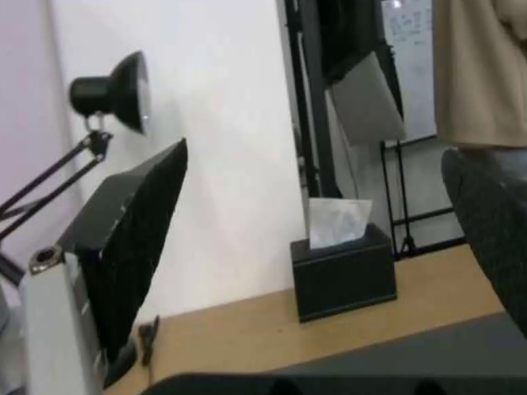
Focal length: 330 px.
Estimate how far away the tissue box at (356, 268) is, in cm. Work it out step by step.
Actual span ≈ 19.8 cm
Edges: (294, 283), (393, 260)
Apparent span = √((393 − 294)² + (283 − 260)²) = 102 px
Distance = focal length × actual span ÷ apparent span = 330 × 19.8 ÷ 102 = 64.1 cm
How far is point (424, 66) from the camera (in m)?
2.70
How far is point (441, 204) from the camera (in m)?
2.88
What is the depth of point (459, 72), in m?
1.23
